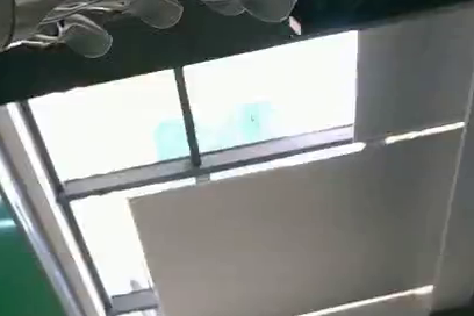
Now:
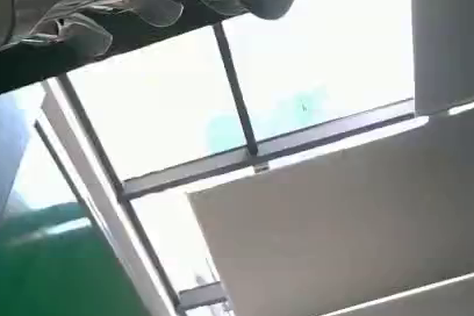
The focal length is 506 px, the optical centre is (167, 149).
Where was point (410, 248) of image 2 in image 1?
[338, 267]
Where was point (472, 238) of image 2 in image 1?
[395, 262]
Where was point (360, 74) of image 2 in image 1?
[305, 97]
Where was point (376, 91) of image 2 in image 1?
[319, 114]
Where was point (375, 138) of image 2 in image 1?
[314, 160]
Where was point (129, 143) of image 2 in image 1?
[73, 144]
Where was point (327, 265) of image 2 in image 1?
[258, 278]
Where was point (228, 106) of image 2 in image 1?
[176, 117]
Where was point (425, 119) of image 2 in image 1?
[362, 145]
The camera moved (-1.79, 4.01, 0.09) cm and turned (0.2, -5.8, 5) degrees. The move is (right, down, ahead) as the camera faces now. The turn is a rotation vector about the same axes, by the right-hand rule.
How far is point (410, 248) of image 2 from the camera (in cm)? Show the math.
Same point in image 1: (338, 267)
Lens distortion: small
With the camera's turn undone = (338, 267) rotated by (-0.2, 5.8, -5) degrees = (408, 256)
Disparity in y = 256 - 248 = 8 px, too small to triangulate
Depth ~ 276.8 cm
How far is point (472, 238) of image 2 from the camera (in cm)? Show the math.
Same point in image 1: (395, 262)
Lens distortion: small
With the camera's turn undone = (395, 262) rotated by (-0.2, 5.8, -5) degrees = (470, 246)
Disparity in y = 246 - 238 = 8 px, too small to triangulate
Depth ~ 277.9 cm
